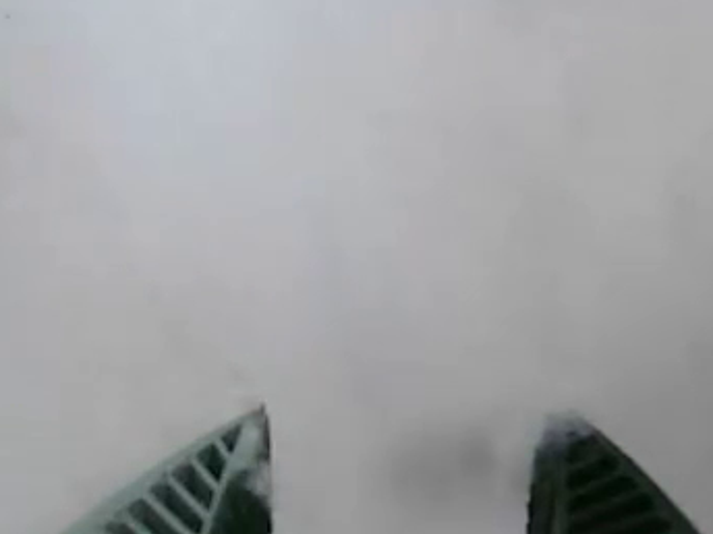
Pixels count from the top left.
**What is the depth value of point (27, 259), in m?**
approximately 0.131 m

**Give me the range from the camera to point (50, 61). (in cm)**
approximately 12.9 cm

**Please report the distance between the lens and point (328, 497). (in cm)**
approximately 13.0 cm

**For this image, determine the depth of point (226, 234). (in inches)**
approximately 5.1 in

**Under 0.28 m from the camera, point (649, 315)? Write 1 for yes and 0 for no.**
1

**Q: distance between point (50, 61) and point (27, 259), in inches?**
approximately 1.1 in

